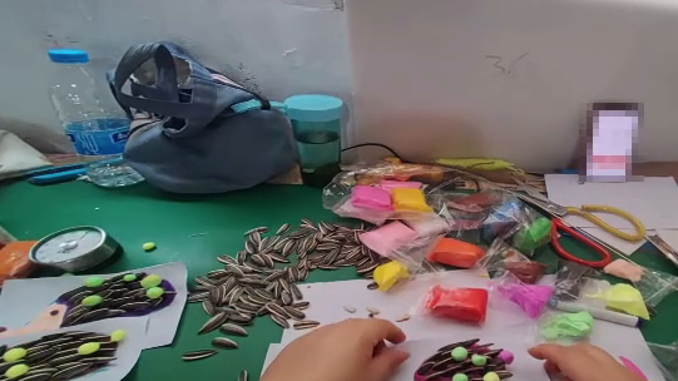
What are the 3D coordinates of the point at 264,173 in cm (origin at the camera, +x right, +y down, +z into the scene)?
(-9.7, -3.6, 64.2)

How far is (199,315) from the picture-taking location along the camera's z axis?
47.0 cm

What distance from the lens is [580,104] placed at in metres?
0.526

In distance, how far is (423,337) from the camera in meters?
0.396

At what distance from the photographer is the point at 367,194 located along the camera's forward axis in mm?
534

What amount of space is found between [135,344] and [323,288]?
0.163 meters

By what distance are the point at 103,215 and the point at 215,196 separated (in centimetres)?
12.0

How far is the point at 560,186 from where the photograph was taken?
577mm

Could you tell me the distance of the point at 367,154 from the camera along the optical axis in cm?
67.8

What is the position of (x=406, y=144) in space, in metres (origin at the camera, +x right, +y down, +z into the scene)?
(0.112, -0.105, 0.670)

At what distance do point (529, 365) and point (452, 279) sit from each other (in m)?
0.135

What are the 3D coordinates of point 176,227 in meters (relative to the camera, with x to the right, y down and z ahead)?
(-0.181, 0.056, 0.583)

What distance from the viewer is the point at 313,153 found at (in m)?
0.608

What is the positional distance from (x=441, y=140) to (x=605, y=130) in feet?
0.868

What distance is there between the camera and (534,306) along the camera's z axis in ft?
1.251

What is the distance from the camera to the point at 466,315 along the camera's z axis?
39.4 centimetres
